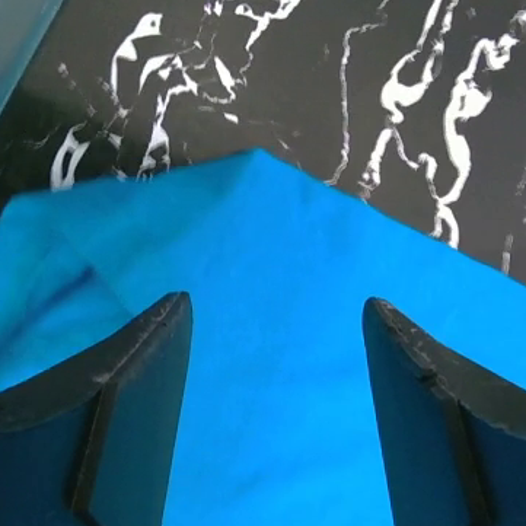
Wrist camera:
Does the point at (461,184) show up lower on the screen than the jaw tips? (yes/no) No
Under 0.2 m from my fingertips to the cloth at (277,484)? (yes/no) Yes
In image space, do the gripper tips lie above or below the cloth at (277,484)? Above
